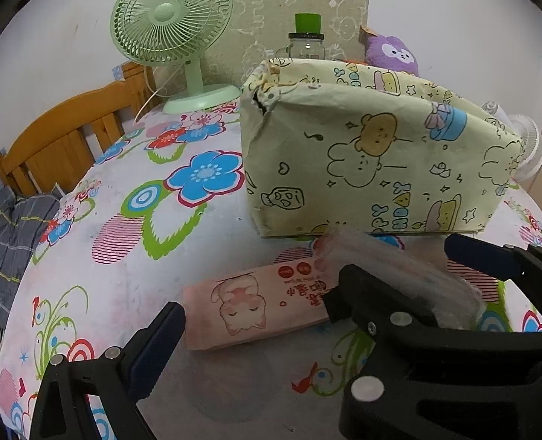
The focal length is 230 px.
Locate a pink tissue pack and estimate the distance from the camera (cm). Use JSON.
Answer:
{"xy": [258, 310], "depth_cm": 10.9}

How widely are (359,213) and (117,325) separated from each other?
0.17 m

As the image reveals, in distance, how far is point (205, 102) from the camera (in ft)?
1.30

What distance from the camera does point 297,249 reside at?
148 mm

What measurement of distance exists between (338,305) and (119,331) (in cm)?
13.1

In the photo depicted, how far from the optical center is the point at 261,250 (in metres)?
0.15

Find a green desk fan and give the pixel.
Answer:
(175, 28)

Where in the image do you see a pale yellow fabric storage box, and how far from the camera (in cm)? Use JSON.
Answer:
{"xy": [375, 163], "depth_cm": 10.6}

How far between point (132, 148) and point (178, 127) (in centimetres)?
8.1

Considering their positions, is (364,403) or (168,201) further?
(168,201)

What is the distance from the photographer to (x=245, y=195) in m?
0.19

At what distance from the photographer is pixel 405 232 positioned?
5.72 inches

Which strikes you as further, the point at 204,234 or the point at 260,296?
the point at 204,234

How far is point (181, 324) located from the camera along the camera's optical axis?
0.10 metres

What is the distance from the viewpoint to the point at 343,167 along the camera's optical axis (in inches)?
4.26

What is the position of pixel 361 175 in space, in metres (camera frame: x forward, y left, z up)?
(0.112, -0.046, 0.024)

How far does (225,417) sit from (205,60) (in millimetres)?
650

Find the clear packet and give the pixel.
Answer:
(401, 273)

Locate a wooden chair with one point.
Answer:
(58, 145)

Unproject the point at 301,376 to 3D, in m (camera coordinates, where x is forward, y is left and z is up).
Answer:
(0.092, -0.014, -0.075)

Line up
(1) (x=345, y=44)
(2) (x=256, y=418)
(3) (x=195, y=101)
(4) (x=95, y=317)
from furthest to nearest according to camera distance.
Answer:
(1) (x=345, y=44)
(3) (x=195, y=101)
(4) (x=95, y=317)
(2) (x=256, y=418)

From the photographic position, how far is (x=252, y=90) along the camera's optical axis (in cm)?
8.5
